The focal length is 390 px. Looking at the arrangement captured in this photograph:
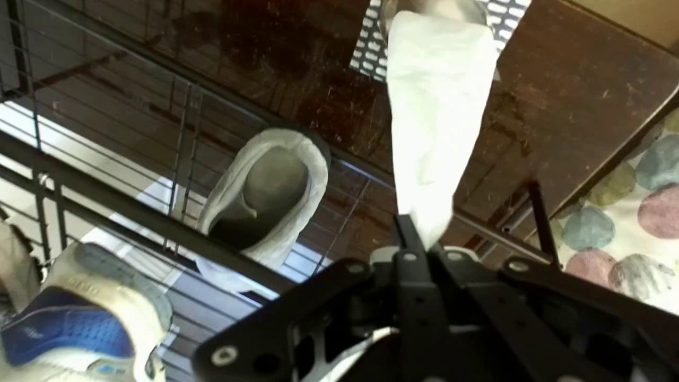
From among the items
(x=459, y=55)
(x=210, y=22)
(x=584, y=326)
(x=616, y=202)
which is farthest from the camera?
(x=616, y=202)

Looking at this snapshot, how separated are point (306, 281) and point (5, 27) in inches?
25.03

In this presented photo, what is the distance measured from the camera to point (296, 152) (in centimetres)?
35.0

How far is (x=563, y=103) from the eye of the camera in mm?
442

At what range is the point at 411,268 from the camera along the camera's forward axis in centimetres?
12.1

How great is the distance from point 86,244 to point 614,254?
112.4 centimetres

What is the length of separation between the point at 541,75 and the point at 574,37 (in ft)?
0.15

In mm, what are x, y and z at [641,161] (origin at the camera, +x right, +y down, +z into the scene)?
(759, -82, 986)

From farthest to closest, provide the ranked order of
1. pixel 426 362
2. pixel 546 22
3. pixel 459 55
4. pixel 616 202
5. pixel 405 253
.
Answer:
1. pixel 616 202
2. pixel 546 22
3. pixel 459 55
4. pixel 405 253
5. pixel 426 362

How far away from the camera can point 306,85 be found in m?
0.51

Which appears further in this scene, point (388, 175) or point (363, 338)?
point (388, 175)

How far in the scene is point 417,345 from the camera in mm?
80

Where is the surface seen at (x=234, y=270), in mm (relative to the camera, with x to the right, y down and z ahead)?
(-68, 49, 246)

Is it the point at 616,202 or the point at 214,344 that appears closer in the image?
the point at 214,344

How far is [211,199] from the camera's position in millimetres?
390

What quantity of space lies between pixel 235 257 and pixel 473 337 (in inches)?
7.19

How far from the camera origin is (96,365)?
0.24 metres

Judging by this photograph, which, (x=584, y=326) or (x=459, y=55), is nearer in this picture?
(x=584, y=326)

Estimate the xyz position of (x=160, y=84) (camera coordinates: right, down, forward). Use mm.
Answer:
(-232, -140, 498)

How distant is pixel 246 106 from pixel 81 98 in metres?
0.32

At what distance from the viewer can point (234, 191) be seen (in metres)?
0.39

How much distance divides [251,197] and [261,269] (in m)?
0.17

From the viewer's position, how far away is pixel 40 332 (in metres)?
0.23
